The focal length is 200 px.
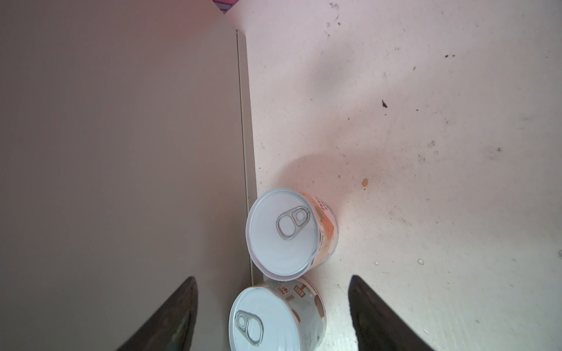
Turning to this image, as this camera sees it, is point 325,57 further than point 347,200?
Yes

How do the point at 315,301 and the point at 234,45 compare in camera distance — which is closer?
the point at 315,301

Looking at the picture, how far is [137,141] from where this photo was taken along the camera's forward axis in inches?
6.27

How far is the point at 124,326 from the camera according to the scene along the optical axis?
0.423 feet

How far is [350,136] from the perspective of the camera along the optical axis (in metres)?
0.219

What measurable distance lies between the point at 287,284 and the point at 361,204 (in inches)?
4.16

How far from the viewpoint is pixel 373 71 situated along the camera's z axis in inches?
8.55

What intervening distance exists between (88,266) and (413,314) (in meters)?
0.241

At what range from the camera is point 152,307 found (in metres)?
0.145

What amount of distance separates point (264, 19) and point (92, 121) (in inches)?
12.25

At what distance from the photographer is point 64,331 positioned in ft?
0.350

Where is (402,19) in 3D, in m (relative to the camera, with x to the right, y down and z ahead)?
(0.142, -0.156, 0.210)

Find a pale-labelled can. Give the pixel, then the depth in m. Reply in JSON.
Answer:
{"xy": [267, 319], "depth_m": 0.171}

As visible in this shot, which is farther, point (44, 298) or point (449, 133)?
point (449, 133)

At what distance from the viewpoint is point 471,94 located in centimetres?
16.8

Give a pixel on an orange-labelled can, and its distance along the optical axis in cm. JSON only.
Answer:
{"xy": [285, 234], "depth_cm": 17.5}

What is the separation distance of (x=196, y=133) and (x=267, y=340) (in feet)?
0.648

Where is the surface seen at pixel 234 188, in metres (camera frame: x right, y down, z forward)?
(-0.045, 0.016, 0.248)

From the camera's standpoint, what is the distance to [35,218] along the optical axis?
0.347 feet
